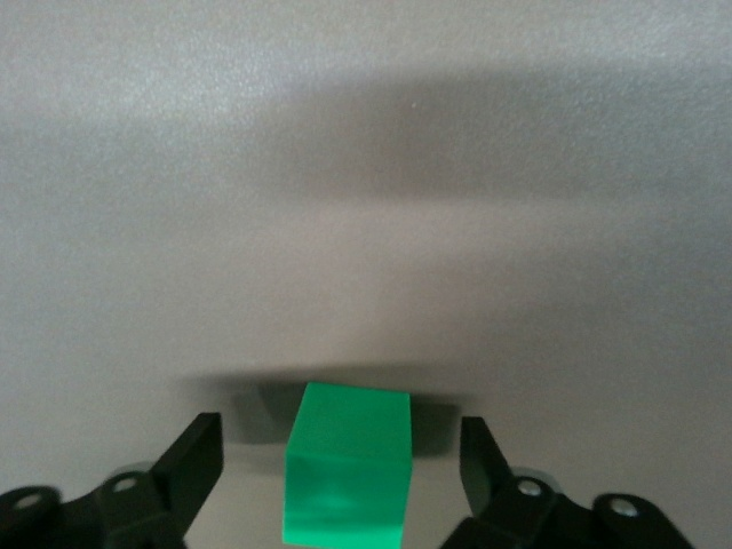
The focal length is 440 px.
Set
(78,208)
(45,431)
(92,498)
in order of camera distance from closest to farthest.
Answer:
(92,498) → (78,208) → (45,431)

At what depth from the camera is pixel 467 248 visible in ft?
0.435

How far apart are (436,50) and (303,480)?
12.1 centimetres

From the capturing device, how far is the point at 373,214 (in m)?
0.131

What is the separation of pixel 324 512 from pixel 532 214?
10.4 cm

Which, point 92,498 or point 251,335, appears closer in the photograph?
point 92,498

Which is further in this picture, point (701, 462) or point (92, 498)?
point (701, 462)

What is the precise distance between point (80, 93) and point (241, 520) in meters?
0.161

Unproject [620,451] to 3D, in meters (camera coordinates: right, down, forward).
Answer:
(0.088, 0.060, 0.154)

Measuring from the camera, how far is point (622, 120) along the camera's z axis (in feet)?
0.388

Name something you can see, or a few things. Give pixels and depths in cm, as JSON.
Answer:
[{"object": "green cube", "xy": [349, 464], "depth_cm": 12.0}]

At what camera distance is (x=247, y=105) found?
0.122 meters

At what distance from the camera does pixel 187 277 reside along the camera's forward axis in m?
0.141

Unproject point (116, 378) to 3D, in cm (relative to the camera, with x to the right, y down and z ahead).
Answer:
(-8.9, 3.5, 15.5)

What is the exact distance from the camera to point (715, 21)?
0.359 ft

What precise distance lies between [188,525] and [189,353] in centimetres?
5.2

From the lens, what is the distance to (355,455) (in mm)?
121

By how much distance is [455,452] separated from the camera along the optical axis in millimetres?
158
